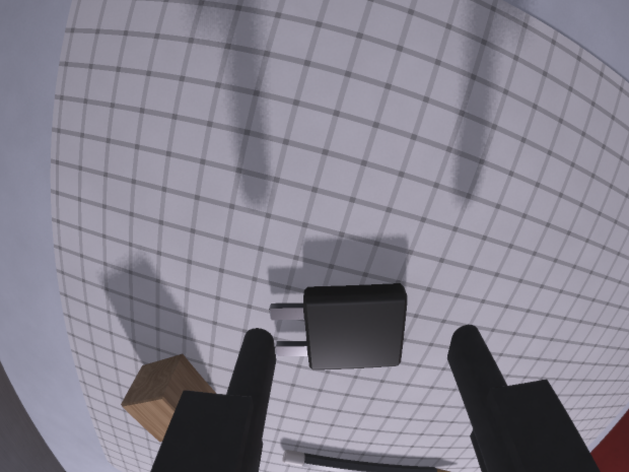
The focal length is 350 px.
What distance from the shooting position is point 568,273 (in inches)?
5.80

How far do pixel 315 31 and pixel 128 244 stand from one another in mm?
122

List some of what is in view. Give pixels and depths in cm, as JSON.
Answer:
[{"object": "plug", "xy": [347, 326], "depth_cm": 14.5}, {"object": "block", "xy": [161, 392], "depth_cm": 14.7}, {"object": "pencil", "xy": [361, 466], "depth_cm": 20.5}]

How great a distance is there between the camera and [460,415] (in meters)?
0.190

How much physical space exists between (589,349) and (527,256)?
0.105m

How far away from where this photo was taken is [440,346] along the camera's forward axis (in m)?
0.166

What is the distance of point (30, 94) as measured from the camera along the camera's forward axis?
12.1 centimetres

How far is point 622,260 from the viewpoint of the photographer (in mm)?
143

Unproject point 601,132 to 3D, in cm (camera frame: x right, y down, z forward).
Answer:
(13.2, -4.8, 11.8)

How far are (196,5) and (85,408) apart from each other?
27.6 cm

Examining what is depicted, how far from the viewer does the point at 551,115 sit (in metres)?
0.118

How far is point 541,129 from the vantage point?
0.396 ft

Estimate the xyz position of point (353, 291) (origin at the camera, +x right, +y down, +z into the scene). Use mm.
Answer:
(16, 23, 145)

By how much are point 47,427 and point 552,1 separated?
478mm

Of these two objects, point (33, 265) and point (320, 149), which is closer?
point (320, 149)

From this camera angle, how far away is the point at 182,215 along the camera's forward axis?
0.142 meters
